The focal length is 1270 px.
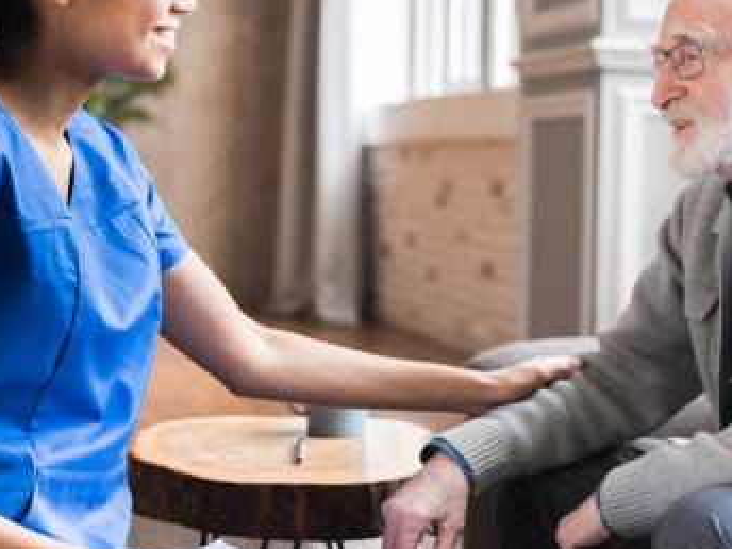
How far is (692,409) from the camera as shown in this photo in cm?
187

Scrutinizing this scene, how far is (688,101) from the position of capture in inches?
61.9

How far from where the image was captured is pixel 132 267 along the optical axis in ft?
3.82

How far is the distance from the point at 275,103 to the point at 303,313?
1261mm

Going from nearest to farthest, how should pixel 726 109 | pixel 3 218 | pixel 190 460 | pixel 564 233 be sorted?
pixel 3 218 < pixel 726 109 < pixel 190 460 < pixel 564 233

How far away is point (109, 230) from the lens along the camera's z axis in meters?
1.16

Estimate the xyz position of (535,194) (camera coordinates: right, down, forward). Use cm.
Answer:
(46, -22, 342)

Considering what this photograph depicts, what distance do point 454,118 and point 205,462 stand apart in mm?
3720

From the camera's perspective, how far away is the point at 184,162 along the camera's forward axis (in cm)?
727

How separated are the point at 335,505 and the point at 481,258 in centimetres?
359

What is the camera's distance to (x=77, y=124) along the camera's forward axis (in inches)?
48.1

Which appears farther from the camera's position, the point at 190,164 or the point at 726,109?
the point at 190,164

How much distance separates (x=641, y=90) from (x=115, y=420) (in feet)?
6.87

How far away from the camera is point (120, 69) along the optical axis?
1142mm

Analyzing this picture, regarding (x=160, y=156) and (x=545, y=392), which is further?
(x=160, y=156)

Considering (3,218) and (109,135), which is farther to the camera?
(109,135)

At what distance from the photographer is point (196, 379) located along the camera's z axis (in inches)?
192

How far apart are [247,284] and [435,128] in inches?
84.9

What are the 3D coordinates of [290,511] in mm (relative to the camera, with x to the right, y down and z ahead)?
(-100, 316, 1727)

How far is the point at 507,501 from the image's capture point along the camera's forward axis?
171 centimetres

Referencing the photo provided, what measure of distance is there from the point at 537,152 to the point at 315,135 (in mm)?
3643

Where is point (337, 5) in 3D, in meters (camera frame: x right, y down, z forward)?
(-0.15, -1.39, 6.52)

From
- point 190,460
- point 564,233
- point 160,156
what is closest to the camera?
point 190,460
